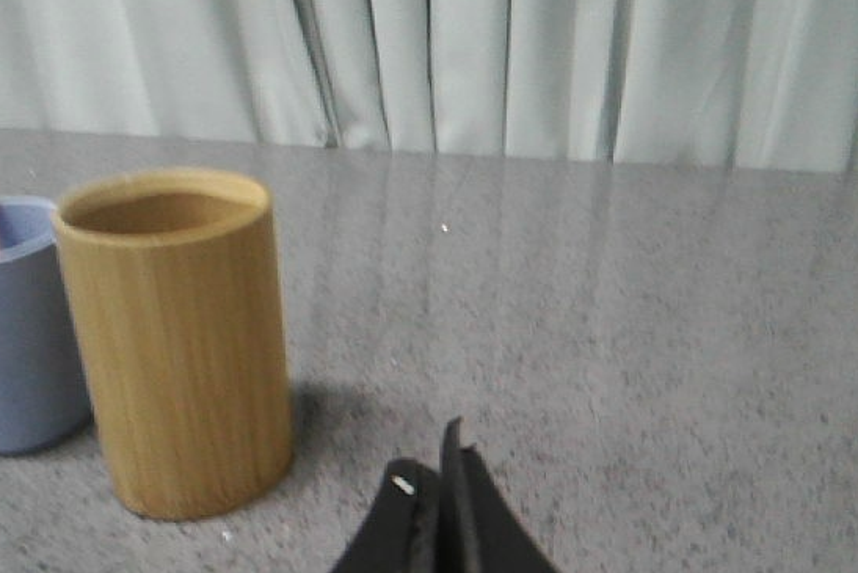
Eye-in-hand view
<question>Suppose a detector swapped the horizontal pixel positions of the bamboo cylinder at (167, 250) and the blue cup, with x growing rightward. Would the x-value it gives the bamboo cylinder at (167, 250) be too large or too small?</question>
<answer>Too small</answer>
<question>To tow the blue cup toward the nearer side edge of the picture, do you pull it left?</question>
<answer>Yes</answer>
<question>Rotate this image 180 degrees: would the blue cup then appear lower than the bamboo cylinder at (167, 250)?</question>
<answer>No</answer>
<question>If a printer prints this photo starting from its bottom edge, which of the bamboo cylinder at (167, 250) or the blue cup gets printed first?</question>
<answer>The blue cup</answer>
